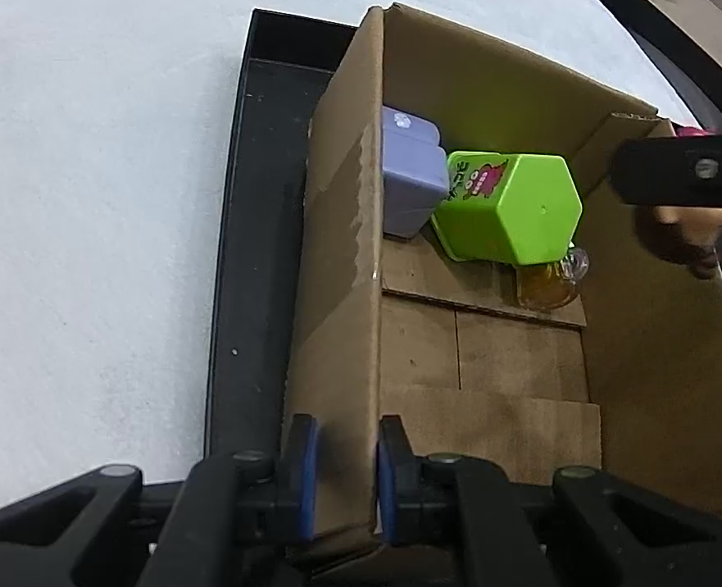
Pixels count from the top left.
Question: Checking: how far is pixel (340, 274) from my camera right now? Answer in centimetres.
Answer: 17.7

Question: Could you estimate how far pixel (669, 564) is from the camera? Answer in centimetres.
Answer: 6.3

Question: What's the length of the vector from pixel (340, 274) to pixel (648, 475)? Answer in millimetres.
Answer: 162

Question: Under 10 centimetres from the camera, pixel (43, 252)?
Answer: Nope.

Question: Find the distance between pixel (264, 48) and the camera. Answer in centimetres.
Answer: 32.2

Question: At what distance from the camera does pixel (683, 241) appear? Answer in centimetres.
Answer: 16.2

